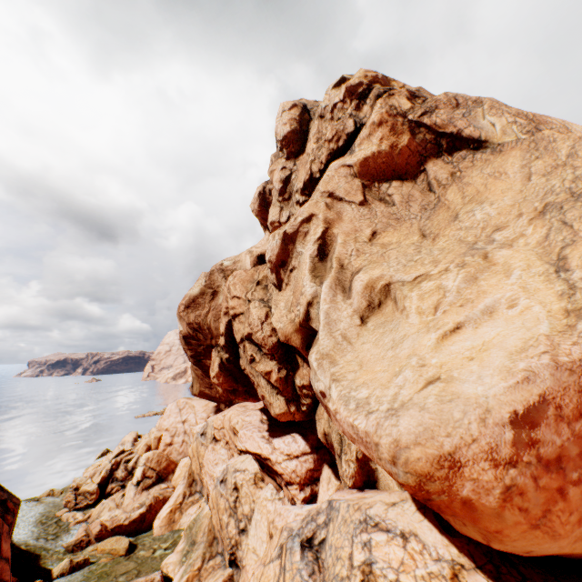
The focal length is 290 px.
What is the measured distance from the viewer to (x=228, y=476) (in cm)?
2088

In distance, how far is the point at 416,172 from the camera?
14.0 m

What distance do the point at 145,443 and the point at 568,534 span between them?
43.7 meters

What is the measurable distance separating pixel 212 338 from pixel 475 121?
2514 cm

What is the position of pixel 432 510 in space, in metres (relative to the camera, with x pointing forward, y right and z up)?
(8.18, 3.97, -6.17)

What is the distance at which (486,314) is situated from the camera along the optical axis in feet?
23.0

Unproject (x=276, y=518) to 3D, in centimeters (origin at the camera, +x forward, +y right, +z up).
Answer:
(1168, -57, -914)

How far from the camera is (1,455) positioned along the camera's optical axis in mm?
52594

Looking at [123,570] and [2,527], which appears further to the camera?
[123,570]

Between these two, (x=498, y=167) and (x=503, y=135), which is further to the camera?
(x=503, y=135)

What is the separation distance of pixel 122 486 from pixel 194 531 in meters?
18.8

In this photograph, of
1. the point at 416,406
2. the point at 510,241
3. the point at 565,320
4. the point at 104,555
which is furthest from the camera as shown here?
the point at 104,555

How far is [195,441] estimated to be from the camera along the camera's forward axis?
31.8m

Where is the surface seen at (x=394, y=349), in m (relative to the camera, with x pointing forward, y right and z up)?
(7.35, 2.61, -1.48)

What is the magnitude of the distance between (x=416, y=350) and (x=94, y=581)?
1166 inches

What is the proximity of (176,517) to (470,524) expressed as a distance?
106ft

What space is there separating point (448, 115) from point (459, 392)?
15036 millimetres

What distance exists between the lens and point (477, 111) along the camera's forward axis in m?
15.0

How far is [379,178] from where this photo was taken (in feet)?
45.3

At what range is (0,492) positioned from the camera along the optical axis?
13430 millimetres

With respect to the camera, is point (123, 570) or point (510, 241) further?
point (123, 570)

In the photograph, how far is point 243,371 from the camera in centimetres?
1744

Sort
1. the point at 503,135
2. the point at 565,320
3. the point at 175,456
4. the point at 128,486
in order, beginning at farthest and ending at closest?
1. the point at 175,456
2. the point at 128,486
3. the point at 503,135
4. the point at 565,320
